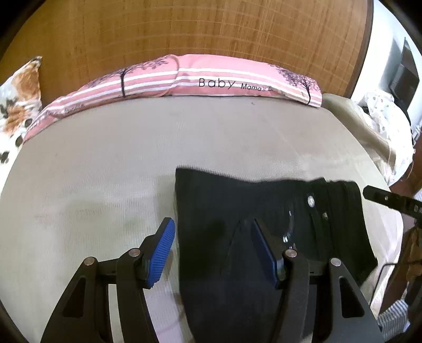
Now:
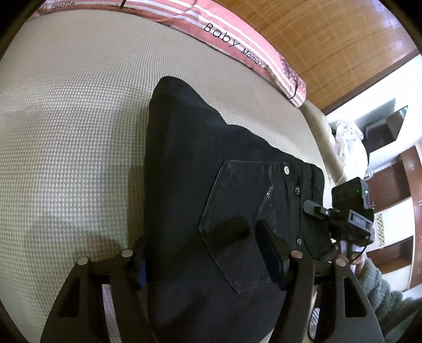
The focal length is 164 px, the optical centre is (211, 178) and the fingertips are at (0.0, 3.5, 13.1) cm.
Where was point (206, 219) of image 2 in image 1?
[226, 266]
